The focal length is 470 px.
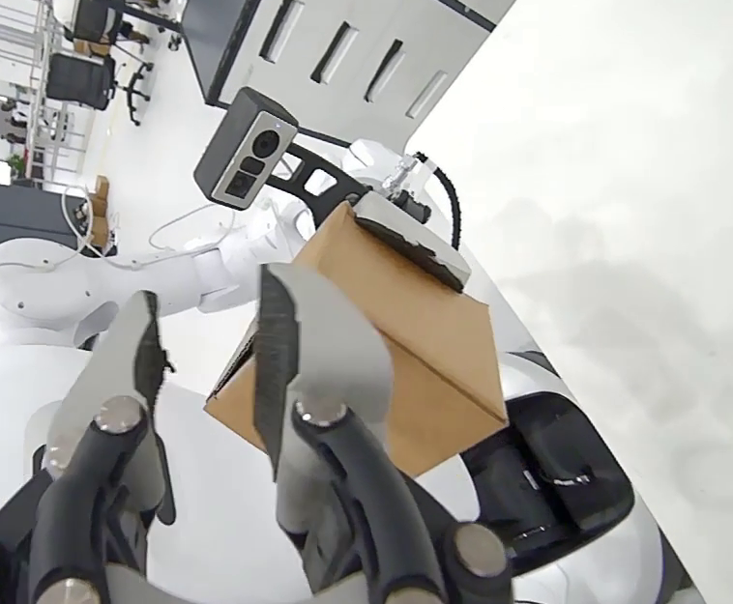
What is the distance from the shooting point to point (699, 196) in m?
0.53

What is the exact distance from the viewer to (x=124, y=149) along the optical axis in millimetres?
4238

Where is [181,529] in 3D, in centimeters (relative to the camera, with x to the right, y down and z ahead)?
(-12.9, 16.1, 30.3)

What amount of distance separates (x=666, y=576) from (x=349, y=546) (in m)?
1.10

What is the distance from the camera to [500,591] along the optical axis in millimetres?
71

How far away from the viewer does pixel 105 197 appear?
4.18 m

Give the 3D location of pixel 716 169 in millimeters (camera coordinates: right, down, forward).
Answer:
(339, -129, 517)

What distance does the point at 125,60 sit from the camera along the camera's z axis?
3920mm

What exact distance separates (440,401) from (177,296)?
1.489ft

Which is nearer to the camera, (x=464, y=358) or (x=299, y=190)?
(x=464, y=358)

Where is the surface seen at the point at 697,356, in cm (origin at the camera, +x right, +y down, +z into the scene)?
(31.9, 5.4, 51.5)

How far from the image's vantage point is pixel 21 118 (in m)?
4.80

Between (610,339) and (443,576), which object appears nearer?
(443,576)

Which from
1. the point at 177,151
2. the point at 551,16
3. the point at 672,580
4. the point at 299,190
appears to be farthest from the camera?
the point at 177,151

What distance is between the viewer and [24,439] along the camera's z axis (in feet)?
0.84

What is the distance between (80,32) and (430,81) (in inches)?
146.23

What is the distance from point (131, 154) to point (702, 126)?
4604mm

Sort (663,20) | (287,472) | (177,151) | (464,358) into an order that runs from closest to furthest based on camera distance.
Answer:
(287,472) < (464,358) < (663,20) < (177,151)

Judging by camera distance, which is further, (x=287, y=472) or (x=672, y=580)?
(x=672, y=580)

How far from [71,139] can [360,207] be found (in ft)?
18.76

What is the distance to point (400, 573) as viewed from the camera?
6.5 cm

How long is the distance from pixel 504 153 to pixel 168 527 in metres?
0.62

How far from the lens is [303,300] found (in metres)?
0.10
